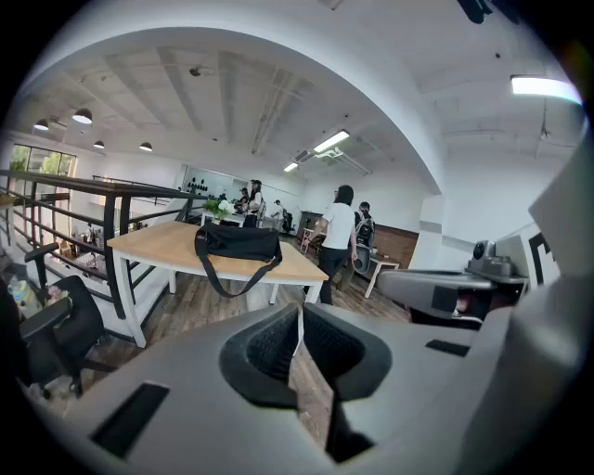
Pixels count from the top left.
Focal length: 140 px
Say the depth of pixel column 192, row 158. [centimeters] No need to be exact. 447 cm
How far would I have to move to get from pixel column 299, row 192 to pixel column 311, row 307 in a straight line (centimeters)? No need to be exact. 660 cm
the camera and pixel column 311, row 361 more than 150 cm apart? no
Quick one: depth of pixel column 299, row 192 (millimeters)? 6371 mm
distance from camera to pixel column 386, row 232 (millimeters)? 2861 mm
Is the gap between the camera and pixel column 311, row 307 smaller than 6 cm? no
